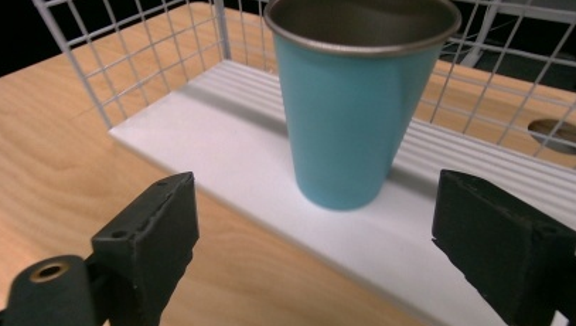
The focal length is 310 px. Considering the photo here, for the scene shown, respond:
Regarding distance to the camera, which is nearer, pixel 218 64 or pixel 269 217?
pixel 269 217

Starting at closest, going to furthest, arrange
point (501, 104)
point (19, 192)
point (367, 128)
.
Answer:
1. point (367, 128)
2. point (19, 192)
3. point (501, 104)

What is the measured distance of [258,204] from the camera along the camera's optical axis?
0.22m

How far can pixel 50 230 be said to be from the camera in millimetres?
227

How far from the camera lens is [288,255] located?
20.5 cm

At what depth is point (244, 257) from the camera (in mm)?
205

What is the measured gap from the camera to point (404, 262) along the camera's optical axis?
7.29 inches

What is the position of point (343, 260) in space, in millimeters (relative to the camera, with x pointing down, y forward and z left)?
(59, 188, -34)

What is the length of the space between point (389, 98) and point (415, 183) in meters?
0.10

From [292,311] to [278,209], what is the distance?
0.216ft

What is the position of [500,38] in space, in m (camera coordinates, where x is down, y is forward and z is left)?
(-0.602, 1.479, -1.031)

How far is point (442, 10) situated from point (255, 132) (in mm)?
170

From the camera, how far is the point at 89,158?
279mm

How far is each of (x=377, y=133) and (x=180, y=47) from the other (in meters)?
0.37

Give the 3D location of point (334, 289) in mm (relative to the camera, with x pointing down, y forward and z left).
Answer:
(78, 189, -29)

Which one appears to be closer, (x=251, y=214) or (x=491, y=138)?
(x=251, y=214)

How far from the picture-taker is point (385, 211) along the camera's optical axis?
211 mm

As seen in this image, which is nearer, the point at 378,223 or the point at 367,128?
the point at 367,128

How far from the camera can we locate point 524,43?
1.42 m

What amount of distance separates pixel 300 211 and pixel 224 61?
235 millimetres

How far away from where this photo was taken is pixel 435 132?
0.878ft

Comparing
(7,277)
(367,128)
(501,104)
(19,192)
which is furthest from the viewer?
(501,104)

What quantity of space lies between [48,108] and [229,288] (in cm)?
30.4
